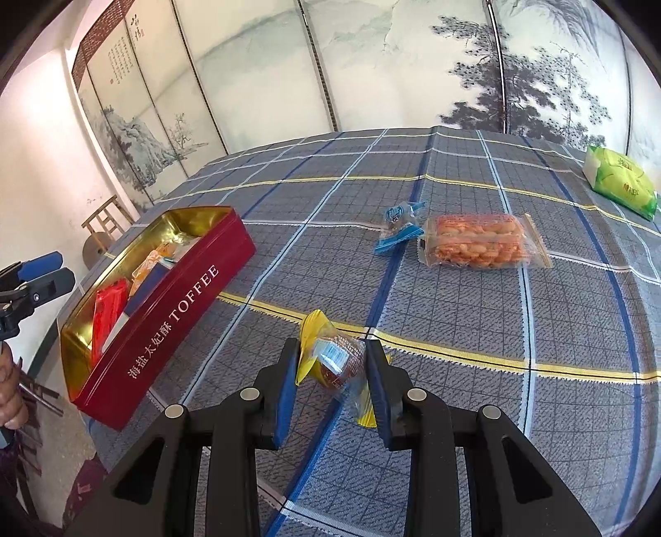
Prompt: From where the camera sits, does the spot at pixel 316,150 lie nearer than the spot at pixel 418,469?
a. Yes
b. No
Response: b.

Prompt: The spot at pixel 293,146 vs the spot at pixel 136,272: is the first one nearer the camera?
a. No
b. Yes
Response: a.

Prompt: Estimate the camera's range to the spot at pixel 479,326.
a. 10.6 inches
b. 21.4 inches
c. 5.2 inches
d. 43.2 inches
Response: c.

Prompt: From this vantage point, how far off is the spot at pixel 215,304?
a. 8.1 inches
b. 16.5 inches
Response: a.

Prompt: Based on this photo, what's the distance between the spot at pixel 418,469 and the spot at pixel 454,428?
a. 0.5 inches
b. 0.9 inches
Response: b.

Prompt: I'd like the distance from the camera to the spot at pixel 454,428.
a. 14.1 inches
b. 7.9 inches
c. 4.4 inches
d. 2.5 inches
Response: d.

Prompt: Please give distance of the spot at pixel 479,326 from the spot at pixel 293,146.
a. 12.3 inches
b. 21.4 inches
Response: b.

